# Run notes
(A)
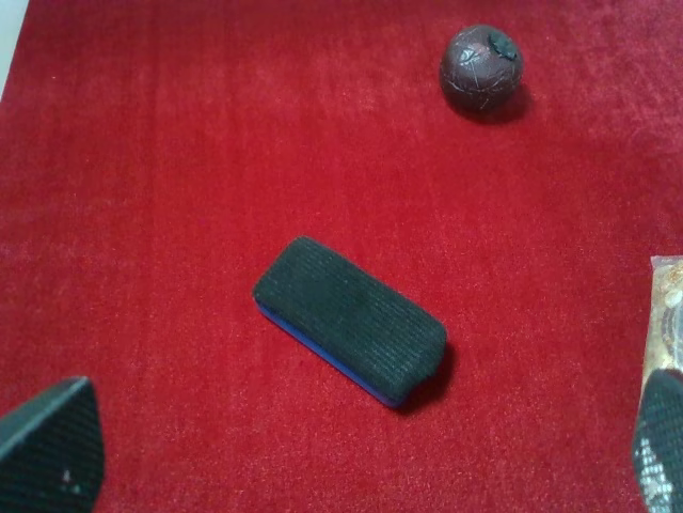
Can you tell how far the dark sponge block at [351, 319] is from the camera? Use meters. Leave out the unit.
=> 0.372
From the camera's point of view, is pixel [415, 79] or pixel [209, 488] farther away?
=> pixel [415, 79]
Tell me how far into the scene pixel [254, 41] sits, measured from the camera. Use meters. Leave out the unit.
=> 0.547
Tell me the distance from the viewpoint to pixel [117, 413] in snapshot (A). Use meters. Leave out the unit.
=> 0.374
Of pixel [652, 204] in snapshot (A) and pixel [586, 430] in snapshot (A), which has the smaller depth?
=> pixel [586, 430] in snapshot (A)
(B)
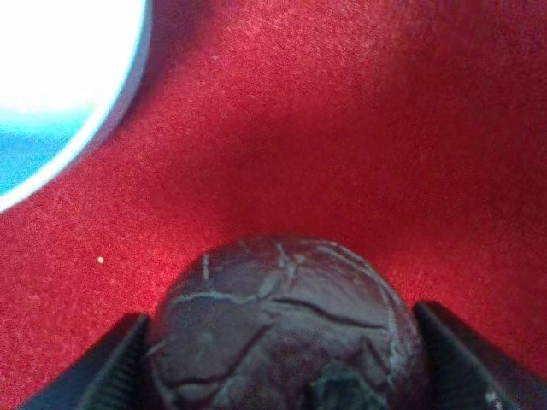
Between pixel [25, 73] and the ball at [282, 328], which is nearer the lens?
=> ball at [282, 328]
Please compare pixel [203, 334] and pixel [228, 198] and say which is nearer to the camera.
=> pixel [203, 334]
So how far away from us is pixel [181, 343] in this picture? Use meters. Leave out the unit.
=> 0.087
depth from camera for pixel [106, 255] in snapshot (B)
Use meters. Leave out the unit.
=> 0.166
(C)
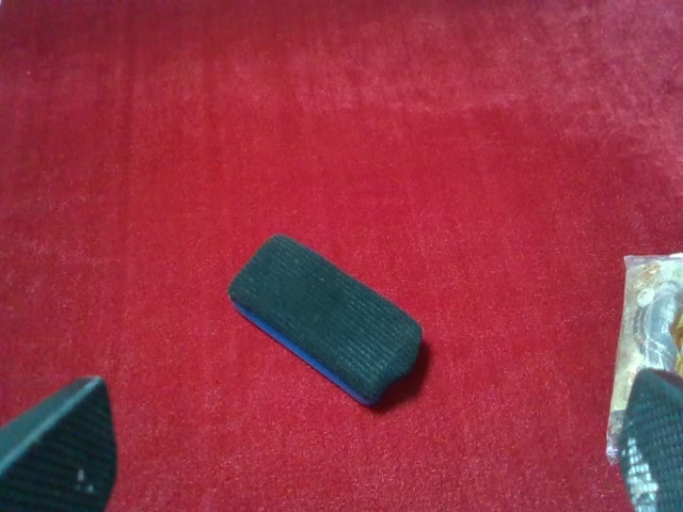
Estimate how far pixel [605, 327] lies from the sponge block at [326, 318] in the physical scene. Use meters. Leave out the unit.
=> 0.175
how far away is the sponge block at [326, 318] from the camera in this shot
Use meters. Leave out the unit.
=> 0.372
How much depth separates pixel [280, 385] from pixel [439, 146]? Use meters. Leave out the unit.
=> 0.101
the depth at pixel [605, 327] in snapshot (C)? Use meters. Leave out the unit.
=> 0.404
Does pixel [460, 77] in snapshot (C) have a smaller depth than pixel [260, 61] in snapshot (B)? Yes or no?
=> No.
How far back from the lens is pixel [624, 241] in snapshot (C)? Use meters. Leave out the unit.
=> 0.439
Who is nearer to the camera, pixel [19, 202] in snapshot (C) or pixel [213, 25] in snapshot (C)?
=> pixel [19, 202] in snapshot (C)
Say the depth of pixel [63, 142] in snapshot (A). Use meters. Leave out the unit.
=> 0.488
